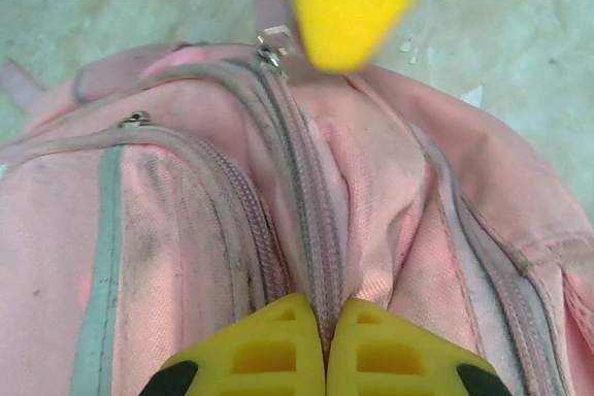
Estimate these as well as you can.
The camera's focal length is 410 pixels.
What is the two-direction offset between the gripper axis and the backpack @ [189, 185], in cm? Answer: 4.2 cm left / 1.4 cm up
How far must you still advance to be level with the backpack, in cm? Answer: 3.9 cm
